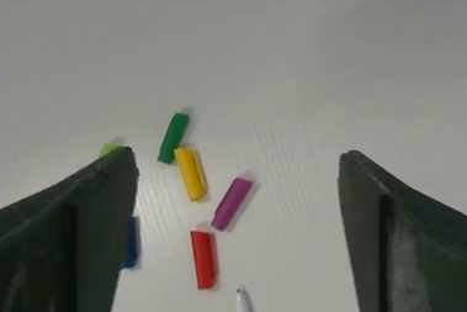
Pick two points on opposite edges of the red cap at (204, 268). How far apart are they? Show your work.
Physical size ≈ 4.0 cm
Edge pixels: (201, 231), (207, 289)
Size in pixels = √((207 - 201)² + (289 - 231)²) = 58 px
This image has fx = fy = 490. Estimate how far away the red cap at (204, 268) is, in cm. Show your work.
Depth = focal length × physical size / size in pixels = 490 × 4.0 / 58 = 33.8 cm
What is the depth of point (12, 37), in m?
0.465
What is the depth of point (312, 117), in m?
0.361
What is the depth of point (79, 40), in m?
0.442
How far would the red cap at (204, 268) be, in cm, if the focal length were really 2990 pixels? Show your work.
Depth = focal length × physical size / size in pixels = 2990 × 4.0 / 58 = 206.2 cm
